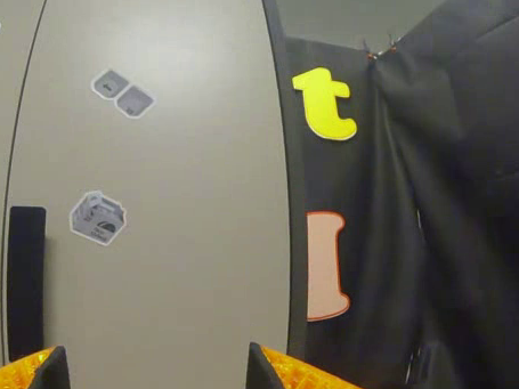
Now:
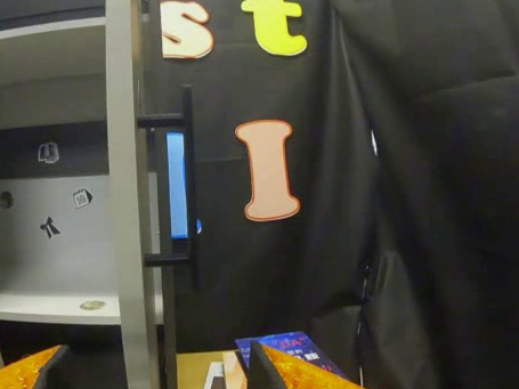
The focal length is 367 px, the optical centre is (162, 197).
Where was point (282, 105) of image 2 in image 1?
[333, 195]
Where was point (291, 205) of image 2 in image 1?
[342, 303]
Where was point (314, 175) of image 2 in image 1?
[360, 272]
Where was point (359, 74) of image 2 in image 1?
[409, 159]
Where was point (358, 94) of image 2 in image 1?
[407, 180]
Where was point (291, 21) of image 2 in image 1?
[340, 102]
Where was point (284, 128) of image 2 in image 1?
[337, 220]
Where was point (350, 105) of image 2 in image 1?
[399, 192]
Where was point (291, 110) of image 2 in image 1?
[342, 201]
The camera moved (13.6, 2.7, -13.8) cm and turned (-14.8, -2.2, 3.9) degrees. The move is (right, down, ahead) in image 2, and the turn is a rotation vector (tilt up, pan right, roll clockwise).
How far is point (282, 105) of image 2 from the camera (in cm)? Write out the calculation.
In image 1: (333, 195)
Lens distortion: too large to triangulate
Estimated depth ≈ 101.7 cm
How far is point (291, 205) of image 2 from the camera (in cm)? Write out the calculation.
In image 1: (342, 303)
Lens distortion: too large to triangulate
Estimated depth ≈ 103.6 cm
